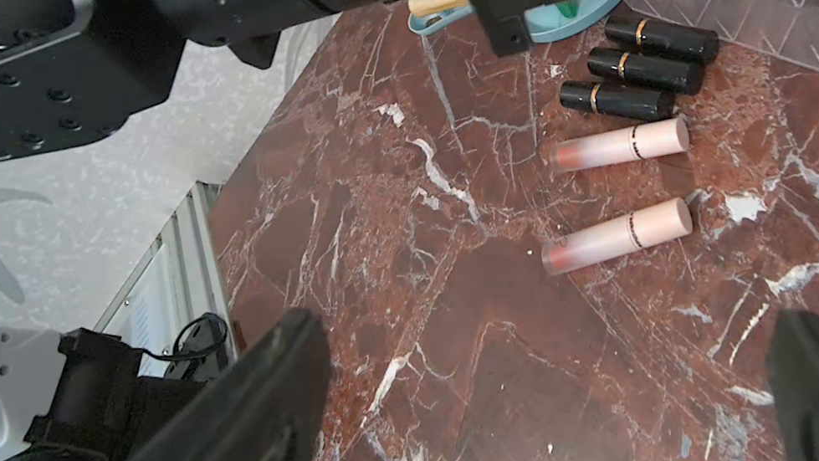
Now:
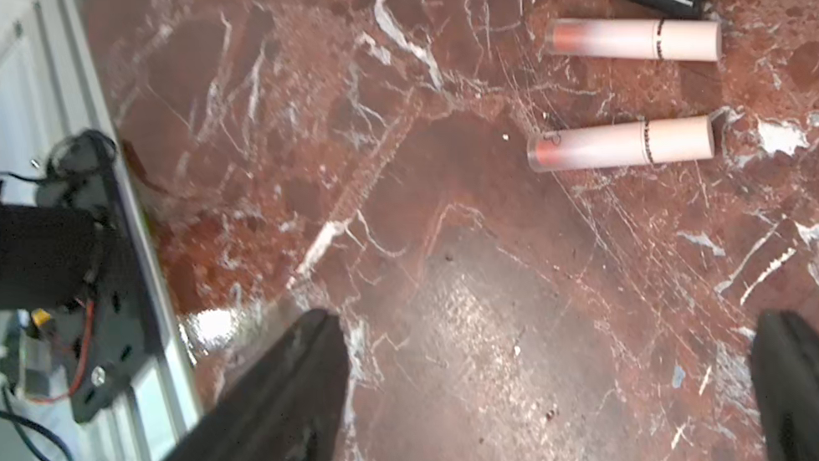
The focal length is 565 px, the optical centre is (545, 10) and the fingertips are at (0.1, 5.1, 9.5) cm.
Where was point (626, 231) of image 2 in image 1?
[631, 316]
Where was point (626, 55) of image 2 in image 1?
[615, 161]
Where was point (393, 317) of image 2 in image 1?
[447, 438]
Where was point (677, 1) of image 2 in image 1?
[646, 108]
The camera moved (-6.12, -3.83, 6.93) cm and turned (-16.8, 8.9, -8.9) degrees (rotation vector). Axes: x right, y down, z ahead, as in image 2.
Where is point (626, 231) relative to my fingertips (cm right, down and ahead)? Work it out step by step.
Same point in image 1: (631, 316)
Lens distortion: small
With the camera's turn undone = (631, 316) rotated by (16.8, -8.9, 8.9) degrees = (507, 128)
Shift in x = 507 - 626 = -119 px
Pixels from centre = 507 - 545 = -38 px
Depth = (focal length * move right - pixels from centre * move ahead) / shift = (565 * (-6.12) - (-38) * 6.93) / (-119) = (-3457.8 - (-263.34)) / (-119) = -3194.46 / (-119) = 26.8 cm
Right of the camera: about 3.9 cm
Down from the camera: about 9.8 cm
From the fingertips = (right, down, depth) - fingertips = (3.9, 9.8, 26.8) - (0.1, 5.1, 9.5) = (3.8, 4.7, 17.3) cm
Between the fingers? no
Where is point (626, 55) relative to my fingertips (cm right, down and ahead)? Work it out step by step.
Same point in image 1: (615, 161)
Lens distortion: small
With the camera's turn undone = (615, 161) rotated by (16.8, -8.9, 8.9) degrees = (515, -6)
Shift in x = 515 - 626 = -111 px
Pixels from centre = 515 - 545 = -30 px
Depth = (focal length * move right - pixels from centre * move ahead) / shift = (565 * (-6.12) - (-30) * 6.93) / (-111) = (-3457.8 - (-207.9)) / (-111) = -3249.9 / (-111) = 29.3 cm
Right of the camera = (x - centre x) * depth / focal length = (626 - 545) * 29.3 / 565 = 4.2 cm
Down from the camera = (y - centre y) * depth / focal length = (55 - 10) * 29.3 / 565 = 2.3 cm
From the fingertips = (right, down, depth) - fingertips = (4.2, 2.3, 29.3) - (0.1, 5.1, 9.5) = (4.1, -2.8, 19.8) cm
Between the fingers? no
